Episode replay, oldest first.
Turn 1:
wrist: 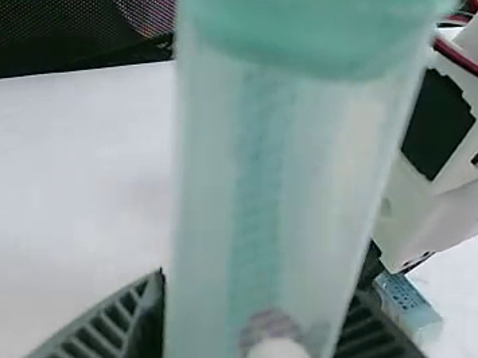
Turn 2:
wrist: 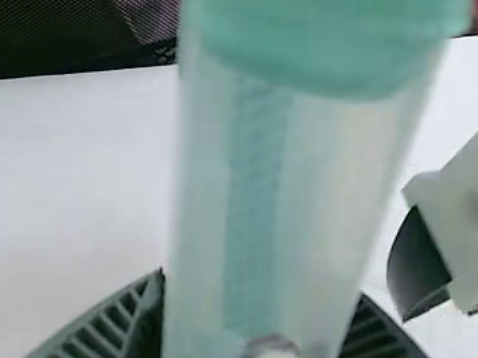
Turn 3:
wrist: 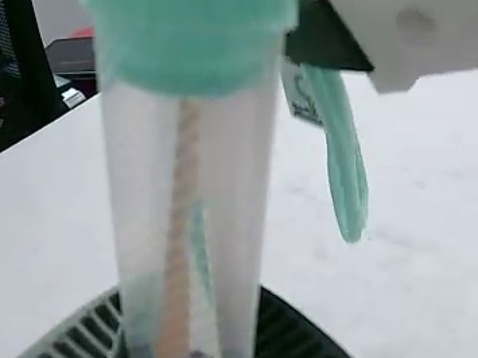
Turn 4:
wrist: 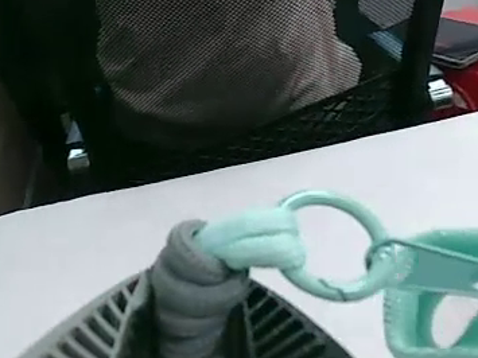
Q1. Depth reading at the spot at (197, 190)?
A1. About 49 centimeters.

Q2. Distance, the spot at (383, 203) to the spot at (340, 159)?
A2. The distance is about 7 centimeters.

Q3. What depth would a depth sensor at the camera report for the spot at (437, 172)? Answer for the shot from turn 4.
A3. The depth is 45 centimeters.

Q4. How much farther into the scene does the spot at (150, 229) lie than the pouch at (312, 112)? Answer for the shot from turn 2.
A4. It's 25 centimeters deeper.

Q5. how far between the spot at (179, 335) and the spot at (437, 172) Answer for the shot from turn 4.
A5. It comes to 36 centimeters.

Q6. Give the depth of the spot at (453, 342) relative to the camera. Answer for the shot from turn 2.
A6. Somewhere near 28 centimeters.

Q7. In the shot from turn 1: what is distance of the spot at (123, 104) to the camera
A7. The spot at (123, 104) sits about 42 centimeters away.

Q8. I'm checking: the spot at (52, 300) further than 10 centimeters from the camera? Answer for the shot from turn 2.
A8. Yes.

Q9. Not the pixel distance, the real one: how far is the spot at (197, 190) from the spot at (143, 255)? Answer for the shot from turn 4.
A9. The distance is about 8 centimeters.

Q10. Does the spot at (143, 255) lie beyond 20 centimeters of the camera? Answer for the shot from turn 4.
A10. Yes.

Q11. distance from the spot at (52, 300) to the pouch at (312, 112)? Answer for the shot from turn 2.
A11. Looks like 24 centimeters.

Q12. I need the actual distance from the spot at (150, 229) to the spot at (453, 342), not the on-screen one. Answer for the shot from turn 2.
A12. Roughly 16 centimeters in a straight line.

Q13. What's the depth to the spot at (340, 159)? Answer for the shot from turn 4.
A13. The depth is 48 centimeters.

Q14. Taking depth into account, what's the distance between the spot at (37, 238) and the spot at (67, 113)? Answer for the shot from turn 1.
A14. Approximately 12 centimeters.

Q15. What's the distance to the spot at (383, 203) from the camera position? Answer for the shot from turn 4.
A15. The depth is 43 centimeters.

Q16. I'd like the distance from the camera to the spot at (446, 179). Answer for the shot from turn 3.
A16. That's 34 centimeters.

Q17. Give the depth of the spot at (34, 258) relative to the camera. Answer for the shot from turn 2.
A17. Close to 30 centimeters.

